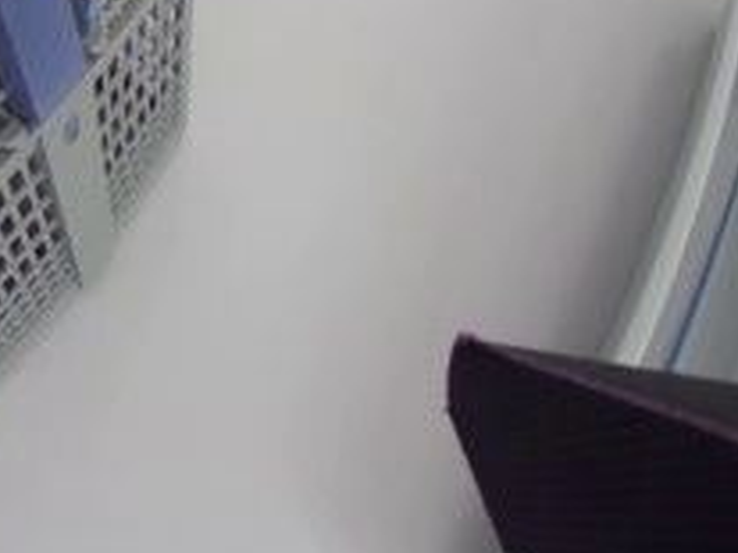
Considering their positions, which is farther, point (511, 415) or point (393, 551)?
point (393, 551)

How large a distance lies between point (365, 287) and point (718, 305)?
0.516 ft

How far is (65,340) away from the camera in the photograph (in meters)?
0.272

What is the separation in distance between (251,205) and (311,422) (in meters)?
0.086

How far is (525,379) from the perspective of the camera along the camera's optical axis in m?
0.090

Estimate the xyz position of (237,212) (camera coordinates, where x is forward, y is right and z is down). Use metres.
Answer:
(0.304, -0.050, -0.024)

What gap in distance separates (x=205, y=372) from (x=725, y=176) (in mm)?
252

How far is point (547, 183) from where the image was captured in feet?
1.110

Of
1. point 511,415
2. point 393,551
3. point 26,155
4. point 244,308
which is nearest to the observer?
point 511,415

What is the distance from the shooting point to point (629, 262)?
331mm

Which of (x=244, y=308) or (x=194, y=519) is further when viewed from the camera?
(x=244, y=308)

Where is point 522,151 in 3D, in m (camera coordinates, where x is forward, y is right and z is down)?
(0.342, 0.067, -0.052)

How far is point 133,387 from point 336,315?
7.7 centimetres

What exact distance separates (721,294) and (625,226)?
5.5 cm

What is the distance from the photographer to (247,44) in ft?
1.098

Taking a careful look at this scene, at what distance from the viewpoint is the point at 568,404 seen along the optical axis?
83mm

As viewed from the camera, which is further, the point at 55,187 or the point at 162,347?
the point at 162,347

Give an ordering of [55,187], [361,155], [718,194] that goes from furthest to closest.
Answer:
1. [718,194]
2. [361,155]
3. [55,187]

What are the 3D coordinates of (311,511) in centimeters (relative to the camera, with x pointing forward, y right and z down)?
(26.9, -1.7, 8.1)

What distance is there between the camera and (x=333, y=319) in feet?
0.973

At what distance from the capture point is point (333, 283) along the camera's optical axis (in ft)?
0.991

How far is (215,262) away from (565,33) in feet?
0.669

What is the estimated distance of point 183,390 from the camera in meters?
0.275
